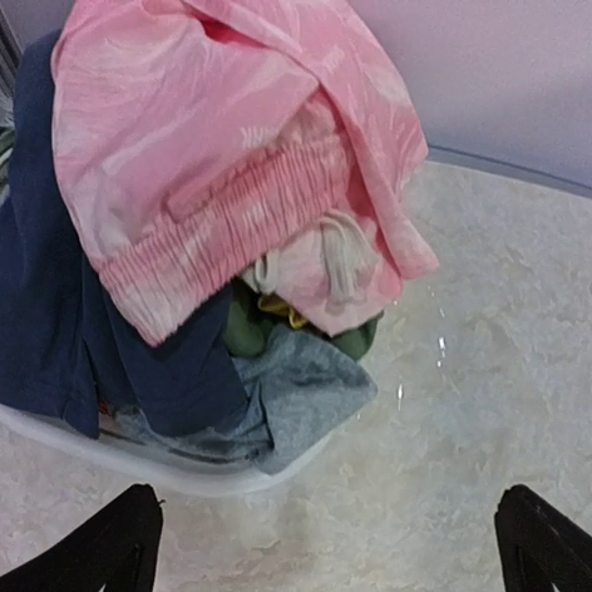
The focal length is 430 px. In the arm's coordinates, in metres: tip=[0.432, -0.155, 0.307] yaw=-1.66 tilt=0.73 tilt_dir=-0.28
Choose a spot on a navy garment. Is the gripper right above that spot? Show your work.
Navy garment: pixel (44, 345)
Going straight down, the gripper lands at: (286, 459)
Offset right in the picture ≈ -0.149 m
Offset up in the picture ≈ 0.055 m
Picture right, in the arm's axes = (cos(yaw), sin(yaw)) = (cos(-1.66), sin(-1.66)) = (-0.089, -0.996)
Picture up, in the arm's axes = (-sin(yaw), cos(yaw)) = (0.996, -0.089)
Move = offset right * picture right + offset up * picture up = -0.149 * (-0.089, -0.996) + 0.055 * (0.996, -0.089) = (0.068, 0.144) m
New position = tip + move = (0.432, -0.155) + (0.068, 0.144) = (0.500, -0.011) m
Distance to move = sqrt(0.068^2 + 0.144^2) = 0.159 m
Lined up (within 0.02 m)? 0.159 >= 0.02, so no
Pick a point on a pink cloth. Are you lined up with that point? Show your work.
Pink cloth: pixel (217, 122)
Going straight down, the gripper lands at: (286, 459)
Offset right in the picture ≈ -0.039 m
Offset up in the picture ≈ 0.131 m
Picture right, in the arm's axes = (cos(yaw), sin(yaw)) = (cos(-1.66), sin(-1.66)) = (-0.089, -0.996)
Picture up, in the arm's axes = (-sin(yaw), cos(yaw)) = (0.996, -0.089)
Move = offset right * picture right + offset up * picture up = -0.039 * (-0.089, -0.996) + 0.131 * (0.996, -0.089) = (0.134, 0.027) m
New position = tip + move = (0.432, -0.155) + (0.134, 0.027) = (0.566, -0.128) m
Distance to move = sqrt(0.134^2 + 0.027^2) = 0.137 m
Lined up (within 0.02 m)? 0.137 >= 0.02, so no
